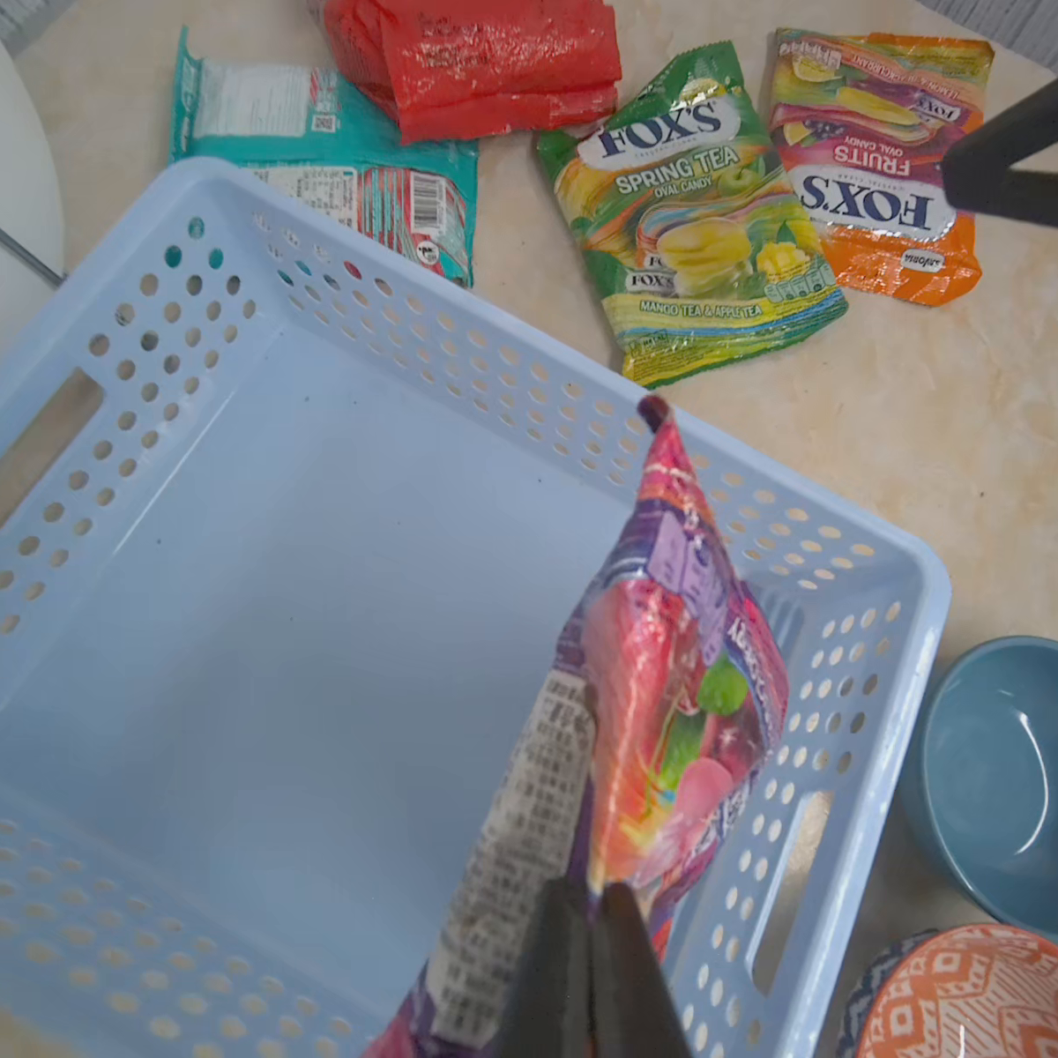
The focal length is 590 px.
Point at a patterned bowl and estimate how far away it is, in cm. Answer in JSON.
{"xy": [984, 998], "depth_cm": 24.8}
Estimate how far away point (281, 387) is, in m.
0.288
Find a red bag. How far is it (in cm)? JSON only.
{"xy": [482, 65], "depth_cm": 29.6}
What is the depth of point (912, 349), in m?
0.343
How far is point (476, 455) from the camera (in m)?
0.293
